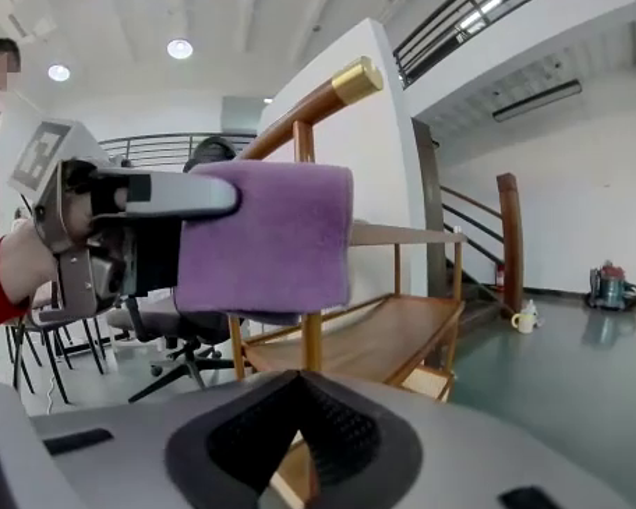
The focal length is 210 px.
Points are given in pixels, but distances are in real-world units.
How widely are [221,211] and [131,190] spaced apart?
6.0 cm

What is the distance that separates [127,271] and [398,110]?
1.131 meters

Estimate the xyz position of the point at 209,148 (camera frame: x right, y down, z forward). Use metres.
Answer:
(-0.414, -0.424, 0.722)

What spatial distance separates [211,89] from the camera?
401.4 cm

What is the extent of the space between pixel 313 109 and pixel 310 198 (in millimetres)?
89

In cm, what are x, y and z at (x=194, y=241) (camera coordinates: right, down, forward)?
(-8.9, -1.0, 13.8)

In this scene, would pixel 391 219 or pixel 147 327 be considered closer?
pixel 147 327

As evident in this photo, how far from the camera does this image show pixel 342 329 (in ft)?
1.660

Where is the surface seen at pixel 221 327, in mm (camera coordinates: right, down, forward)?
(-357, 267, 699)

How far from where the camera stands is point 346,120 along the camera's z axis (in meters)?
1.196

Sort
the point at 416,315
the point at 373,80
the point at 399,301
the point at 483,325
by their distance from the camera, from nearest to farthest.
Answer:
the point at 373,80 → the point at 416,315 → the point at 399,301 → the point at 483,325

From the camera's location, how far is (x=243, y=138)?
14.671ft

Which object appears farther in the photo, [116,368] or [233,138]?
[233,138]

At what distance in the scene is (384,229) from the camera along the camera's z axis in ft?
0.727

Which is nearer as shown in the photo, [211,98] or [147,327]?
[147,327]

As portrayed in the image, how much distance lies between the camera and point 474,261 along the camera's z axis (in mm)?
2874

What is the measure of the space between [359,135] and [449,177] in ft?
9.498

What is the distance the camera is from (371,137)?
3.311 feet

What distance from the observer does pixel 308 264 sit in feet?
0.468

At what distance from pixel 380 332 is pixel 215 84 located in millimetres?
6191

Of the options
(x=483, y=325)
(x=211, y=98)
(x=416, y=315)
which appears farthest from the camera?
(x=211, y=98)

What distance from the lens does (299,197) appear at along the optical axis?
14.4 centimetres
